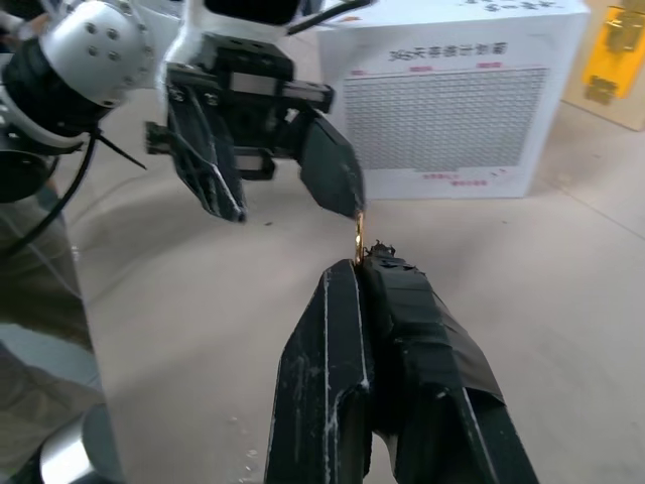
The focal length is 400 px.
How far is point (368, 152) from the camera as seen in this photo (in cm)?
30.8

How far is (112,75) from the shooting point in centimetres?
22.2

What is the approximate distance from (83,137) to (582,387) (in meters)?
0.34

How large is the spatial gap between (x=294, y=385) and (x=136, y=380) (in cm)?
22.8

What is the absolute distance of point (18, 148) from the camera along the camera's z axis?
0.24 meters

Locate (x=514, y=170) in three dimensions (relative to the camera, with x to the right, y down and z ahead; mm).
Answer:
(151, -54, 302)

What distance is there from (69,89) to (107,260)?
0.14 metres

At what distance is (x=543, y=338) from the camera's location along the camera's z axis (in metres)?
0.24

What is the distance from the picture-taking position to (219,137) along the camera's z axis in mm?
142

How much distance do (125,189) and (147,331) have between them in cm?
16.7

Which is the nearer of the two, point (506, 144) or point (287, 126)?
point (287, 126)

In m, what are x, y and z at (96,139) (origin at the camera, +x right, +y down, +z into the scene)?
(-0.158, -0.073, 0.280)

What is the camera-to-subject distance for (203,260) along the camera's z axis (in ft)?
1.02

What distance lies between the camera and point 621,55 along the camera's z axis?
1.161 ft

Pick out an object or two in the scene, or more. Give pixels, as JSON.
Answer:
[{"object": "held coin", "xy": [359, 234]}]

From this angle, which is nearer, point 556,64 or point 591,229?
point 556,64

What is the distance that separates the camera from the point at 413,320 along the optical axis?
0.07m

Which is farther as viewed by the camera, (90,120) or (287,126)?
(90,120)
